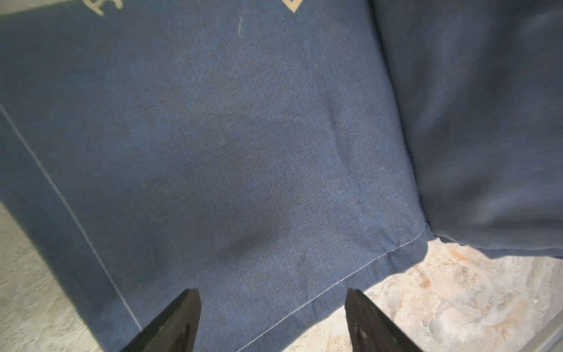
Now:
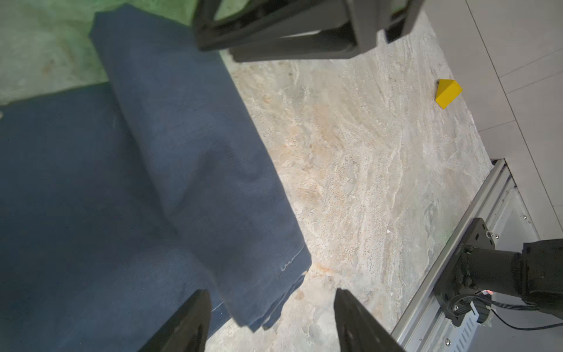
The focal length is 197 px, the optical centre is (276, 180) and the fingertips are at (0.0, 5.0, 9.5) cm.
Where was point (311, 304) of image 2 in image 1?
[437, 296]
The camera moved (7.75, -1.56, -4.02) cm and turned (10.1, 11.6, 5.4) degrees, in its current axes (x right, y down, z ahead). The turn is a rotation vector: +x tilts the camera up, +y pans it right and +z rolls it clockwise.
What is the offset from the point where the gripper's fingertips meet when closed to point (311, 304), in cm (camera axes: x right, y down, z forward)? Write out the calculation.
Match in image 1: (437, 296)
Lens distortion: small
With the camera's turn undone = (437, 296) rotated by (-10.1, -11.6, -5.4) degrees = (403, 313)
Disparity in x = 403 - 311 = 92 px
Pixels from centre = 403 - 276 = 127 px
Depth = (focal length * move right - pixels from centre * move ahead) / disparity = (197 * 7.75 - 127 * (-4.02)) / 92 = (1526.75 - (-510.54)) / 92 = 2037.29 / 92 = 22.1 cm
Right of the camera ≈ 4.0 cm
Down from the camera ≈ 13.0 cm
Offset = (right, down, depth) - fingertips = (4.0, 13.0, 22.1) - (0.0, 5.0, 9.5) = (4.0, 8.0, 12.6) cm
Is that point where the fingertips would close? no
